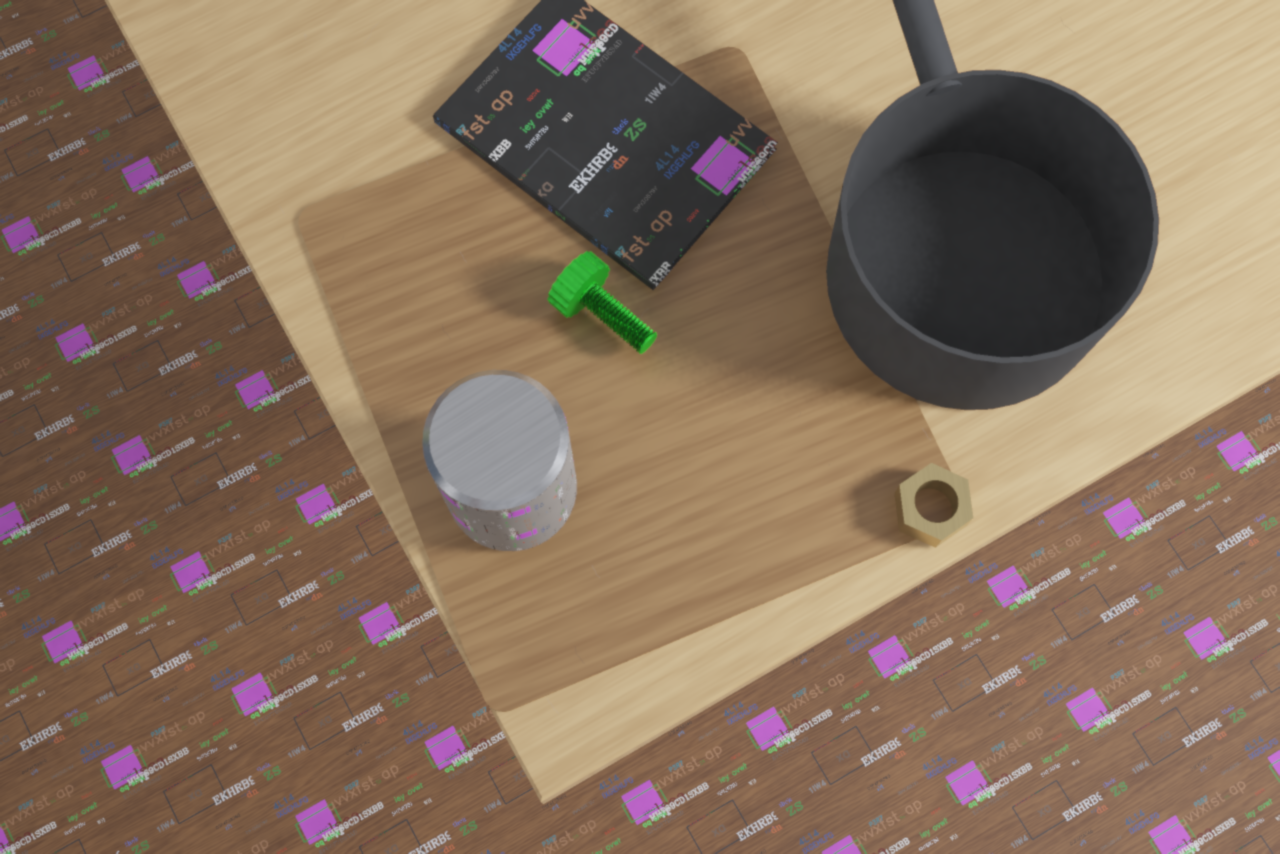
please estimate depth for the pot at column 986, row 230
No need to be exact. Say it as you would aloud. ninety-five centimetres
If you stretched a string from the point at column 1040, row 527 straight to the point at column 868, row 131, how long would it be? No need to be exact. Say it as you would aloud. ninety-eight centimetres
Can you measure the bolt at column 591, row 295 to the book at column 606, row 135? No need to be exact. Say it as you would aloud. eleven centimetres
